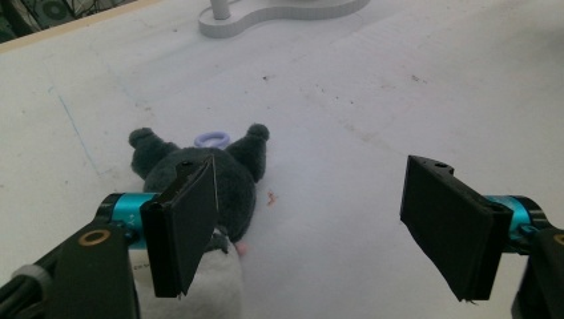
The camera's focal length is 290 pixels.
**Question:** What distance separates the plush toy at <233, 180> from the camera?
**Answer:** The range from the camera to the plush toy at <233, 180> is 15.8 cm.

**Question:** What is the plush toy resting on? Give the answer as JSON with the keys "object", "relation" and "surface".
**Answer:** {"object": "plush toy", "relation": "on", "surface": "white tabletop"}

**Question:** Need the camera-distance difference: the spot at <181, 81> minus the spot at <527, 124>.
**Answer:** Measured from the camera, the spot at <181, 81> sits behind the spot at <527, 124> by 5.0 cm.

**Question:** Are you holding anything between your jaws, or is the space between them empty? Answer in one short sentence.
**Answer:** You aren't gripping anything between your jaws.

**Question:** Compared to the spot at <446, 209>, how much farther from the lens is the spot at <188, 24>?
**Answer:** The spot at <188, 24> is farther from the camera than the spot at <446, 209> by 28.0 cm.

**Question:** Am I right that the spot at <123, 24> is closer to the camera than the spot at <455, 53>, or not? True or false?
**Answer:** False

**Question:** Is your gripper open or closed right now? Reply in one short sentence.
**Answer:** Your gripper is open, with a wide gap between its two jaws.

